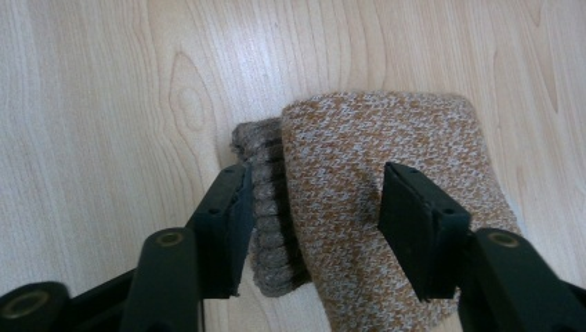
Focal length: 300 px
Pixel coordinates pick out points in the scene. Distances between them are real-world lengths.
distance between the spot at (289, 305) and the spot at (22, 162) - 15.6 centimetres.
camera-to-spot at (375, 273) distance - 10.7 centimetres.
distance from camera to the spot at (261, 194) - 13.1 centimetres.
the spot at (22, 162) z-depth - 14.3 centimetres.
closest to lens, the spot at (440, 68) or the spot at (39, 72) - The spot at (39, 72).
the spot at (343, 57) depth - 19.1 centimetres.
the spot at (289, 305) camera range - 17.5 centimetres.
